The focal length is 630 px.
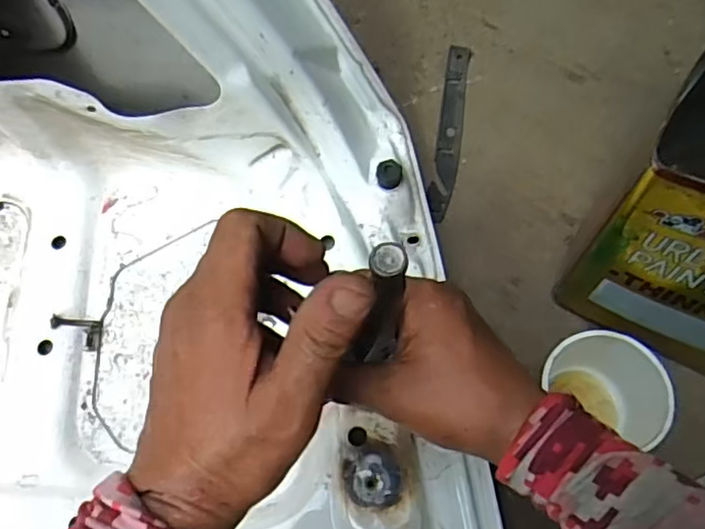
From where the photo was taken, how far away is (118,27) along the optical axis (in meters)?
0.559

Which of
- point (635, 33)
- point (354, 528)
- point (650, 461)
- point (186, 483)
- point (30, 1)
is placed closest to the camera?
point (186, 483)

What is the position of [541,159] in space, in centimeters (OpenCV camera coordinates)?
(19.7, -11.0, 65.7)

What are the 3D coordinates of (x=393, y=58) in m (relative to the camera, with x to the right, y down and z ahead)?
(0.046, -0.227, 0.697)

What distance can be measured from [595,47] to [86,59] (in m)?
0.543

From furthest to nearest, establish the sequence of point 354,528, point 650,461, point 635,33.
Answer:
point 635,33
point 354,528
point 650,461

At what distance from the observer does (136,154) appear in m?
0.609

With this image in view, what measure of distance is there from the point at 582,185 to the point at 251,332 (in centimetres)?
49.2

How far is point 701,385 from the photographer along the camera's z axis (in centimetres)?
55.9

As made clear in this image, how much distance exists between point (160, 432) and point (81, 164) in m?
0.433

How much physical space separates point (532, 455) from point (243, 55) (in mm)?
361

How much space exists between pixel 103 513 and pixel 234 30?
0.359m

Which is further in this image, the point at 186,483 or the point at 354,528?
the point at 354,528

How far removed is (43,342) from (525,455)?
17.35 inches

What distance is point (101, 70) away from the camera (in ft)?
1.940

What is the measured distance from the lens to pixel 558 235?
624 mm

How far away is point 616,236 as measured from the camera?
0.446m

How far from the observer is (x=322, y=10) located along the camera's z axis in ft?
1.710

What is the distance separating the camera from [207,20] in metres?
0.459

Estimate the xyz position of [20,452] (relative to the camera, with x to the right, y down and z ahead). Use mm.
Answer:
(-278, 157, 528)

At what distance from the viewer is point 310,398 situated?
0.780 ft

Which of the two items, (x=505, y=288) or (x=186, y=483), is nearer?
(x=186, y=483)
